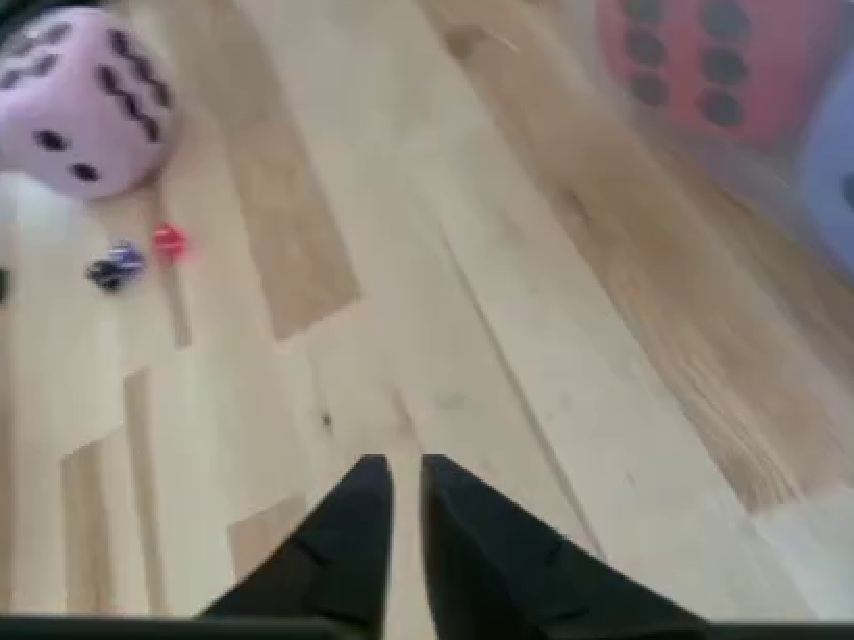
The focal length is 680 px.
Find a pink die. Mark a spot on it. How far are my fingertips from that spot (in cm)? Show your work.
Where the fingertips would meet: pixel (406, 479), depth ~ 10.9 cm
Pink die: pixel (73, 90), depth ~ 36.0 cm
Ahead = object depth - fingertip depth = 36.0 - 10.9 = 25.1 cm
Right of the fingertips ~ -15.3 cm
Down from the fingertips ~ -16.4 cm
Total distance = sqrt(ahead**2 + right**2 + down**2) = sqrt(25.1**2 + (-15.3)**2 + (-16.4)**2) = 33.7 cm
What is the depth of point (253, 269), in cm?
34.4
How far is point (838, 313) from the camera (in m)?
0.218
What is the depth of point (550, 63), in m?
0.317
